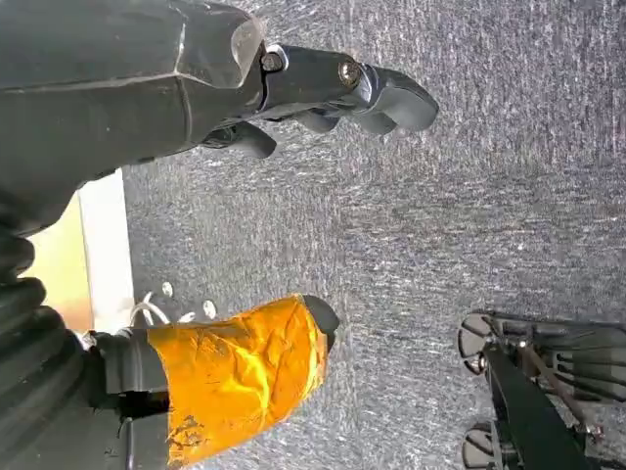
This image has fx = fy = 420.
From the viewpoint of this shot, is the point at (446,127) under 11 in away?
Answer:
no
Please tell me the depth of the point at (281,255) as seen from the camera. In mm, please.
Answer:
873 mm
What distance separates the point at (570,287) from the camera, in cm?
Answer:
52.4 cm
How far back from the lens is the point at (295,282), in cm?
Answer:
85.4 cm
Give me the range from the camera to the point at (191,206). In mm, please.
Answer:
1061 mm
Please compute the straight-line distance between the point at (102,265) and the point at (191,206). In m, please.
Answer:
0.437 m
